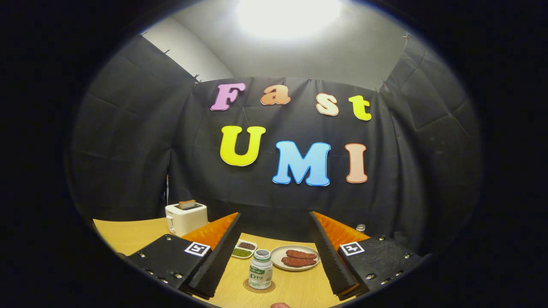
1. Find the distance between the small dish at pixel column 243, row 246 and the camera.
approximately 467 mm
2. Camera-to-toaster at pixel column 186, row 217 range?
approximately 454 mm
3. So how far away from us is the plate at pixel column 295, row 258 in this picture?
approximately 411 mm
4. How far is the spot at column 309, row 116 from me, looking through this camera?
approximately 826 mm
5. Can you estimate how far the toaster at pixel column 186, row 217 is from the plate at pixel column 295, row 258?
approximately 476 mm
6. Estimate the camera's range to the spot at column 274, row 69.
approximately 1723 mm
